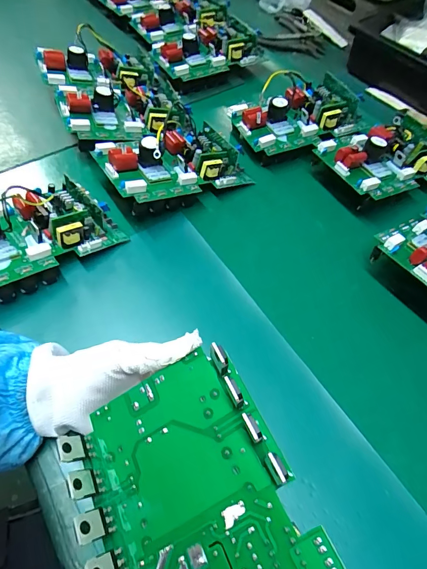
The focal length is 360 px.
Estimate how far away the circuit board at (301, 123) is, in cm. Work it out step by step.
Endpoints: (232, 132), (352, 91)
True size ≈ 18.0 cm
Apparent size = √((352 - 232)² + (132 - 91)²) = 127 px
Depth = focal length · true size / apparent size = 360 · 18.0 / 127 = 51.0 cm
